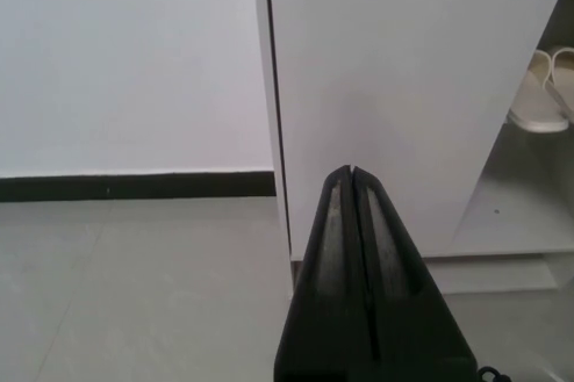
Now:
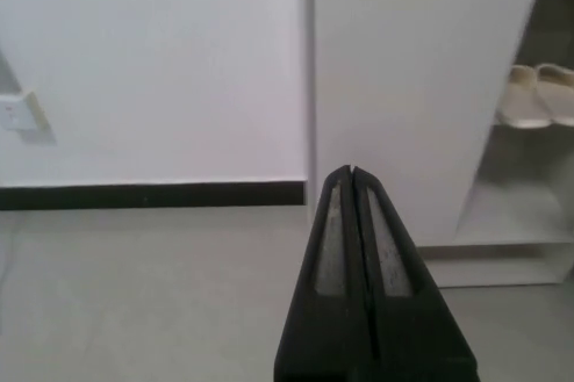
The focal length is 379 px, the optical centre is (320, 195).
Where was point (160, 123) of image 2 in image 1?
[114, 109]
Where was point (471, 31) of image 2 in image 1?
[479, 18]
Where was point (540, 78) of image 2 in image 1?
[558, 64]
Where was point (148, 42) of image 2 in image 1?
[86, 14]
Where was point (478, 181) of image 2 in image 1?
[481, 183]
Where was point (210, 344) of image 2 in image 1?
[175, 361]
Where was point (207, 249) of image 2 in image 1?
[174, 249]
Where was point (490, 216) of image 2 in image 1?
[490, 222]
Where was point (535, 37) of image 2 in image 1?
[555, 11]
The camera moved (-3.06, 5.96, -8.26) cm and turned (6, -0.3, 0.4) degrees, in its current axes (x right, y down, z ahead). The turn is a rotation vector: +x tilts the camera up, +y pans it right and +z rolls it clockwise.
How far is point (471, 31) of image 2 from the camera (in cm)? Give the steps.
Same point in image 1: (479, 18)
Lens distortion: small
Corrected for the turn = (479, 18) rotated by (-6, 0.3, -0.4) degrees = (474, 63)
Parallax in y = 63 - 31 = 32 px
Pixels from centre = 63 - 195 = -132 px
Depth = (focal length · move down - pixels from centre · move ahead) / parallax = (379 · 5.96 - (-132) · (-8.26)) / 32 = (2258.84 - 1090.32) / 32 = 1168.52 / 32 = 36.5 cm
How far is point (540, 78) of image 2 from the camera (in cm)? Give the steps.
Same point in image 1: (558, 64)
Lens distortion: small
Corrected for the turn = (558, 64) rotated by (-6, 0.3, -0.4) degrees = (553, 105)
Parallax in y = 105 - 78 = 27 px
Pixels from centre = 105 - 195 = -90 px
Depth = (focal length · move down - pixels from centre · move ahead) / parallax = (379 · 5.96 - (-90) · (-8.26)) / 27 = (2258.84 - 743.4) / 27 = 1515.44 / 27 = 56.1 cm
